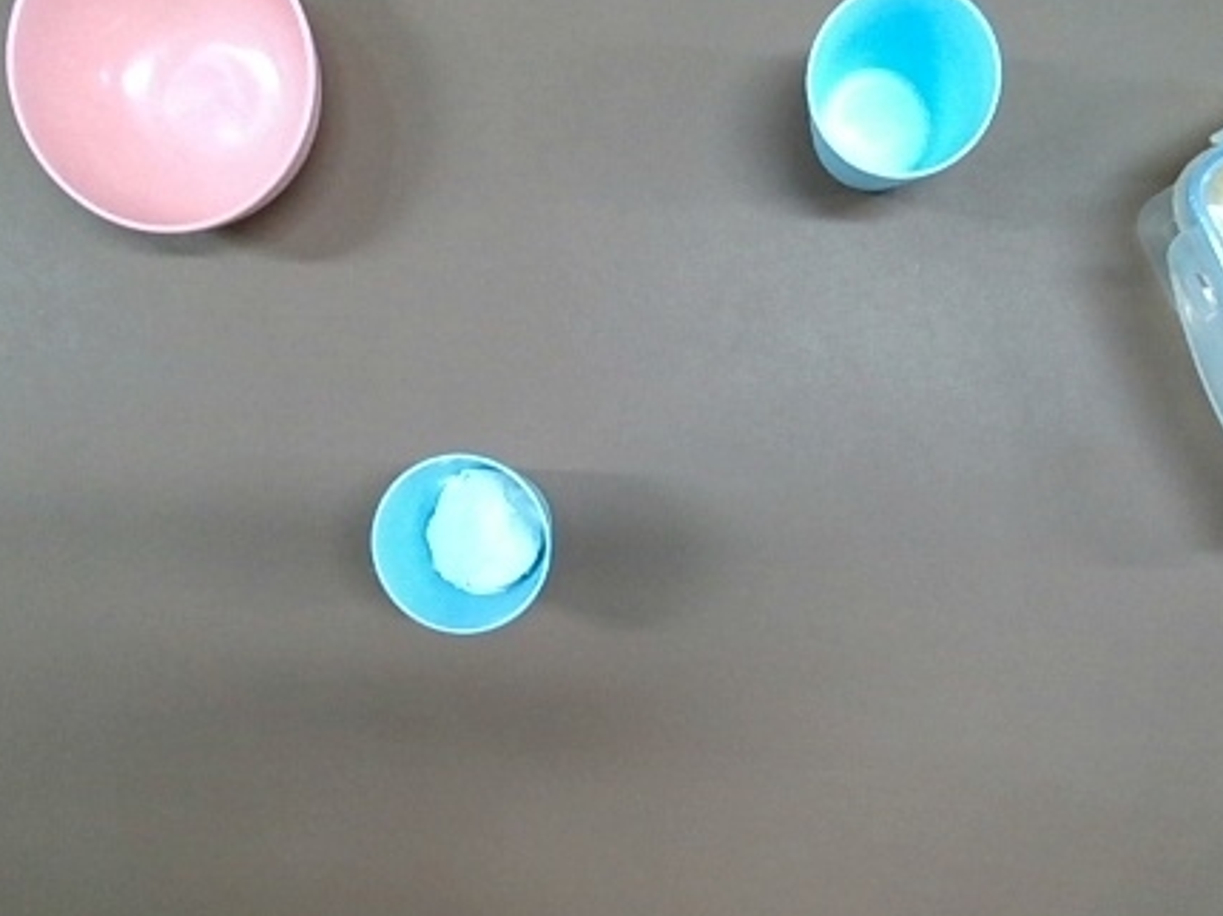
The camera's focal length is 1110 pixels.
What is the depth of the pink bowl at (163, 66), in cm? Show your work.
True span ≈ 13.5 cm
Edge pixels: (7, 66), (319, 66)
Span in pixels = 319 − 7 = 312 px
Distance = focal length × true span / span in pixels = 1110 × 13.5 / 312 = 48.0 cm
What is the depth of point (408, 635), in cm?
56.1
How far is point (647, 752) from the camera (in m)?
0.565
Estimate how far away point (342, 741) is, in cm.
57.0
